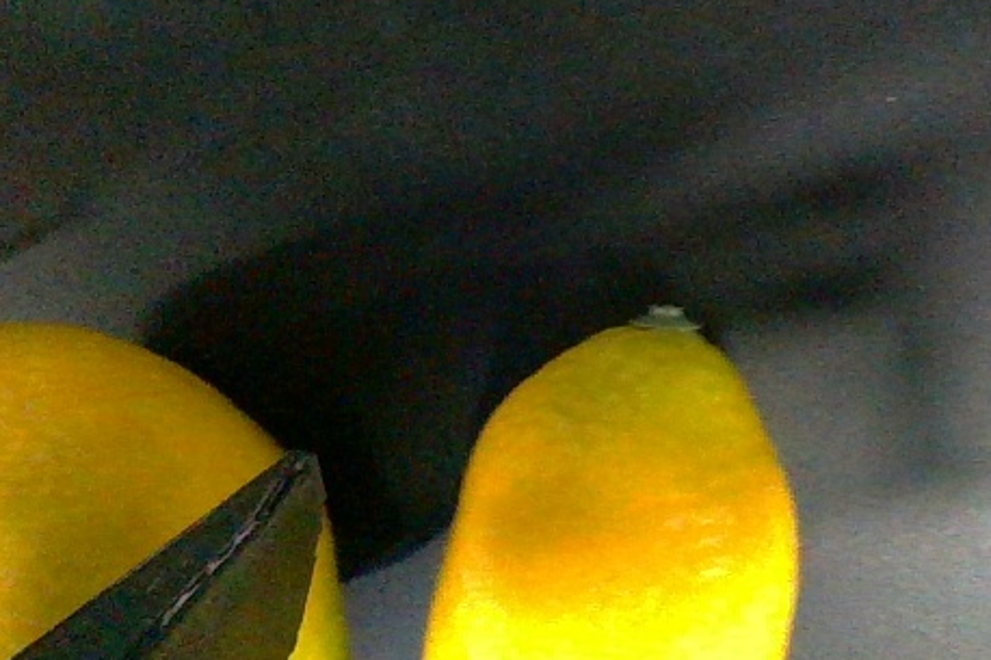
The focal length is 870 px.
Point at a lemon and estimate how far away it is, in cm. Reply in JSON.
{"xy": [611, 619], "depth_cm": 10.4}
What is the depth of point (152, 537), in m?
0.11
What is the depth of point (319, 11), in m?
0.16
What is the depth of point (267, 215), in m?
0.17
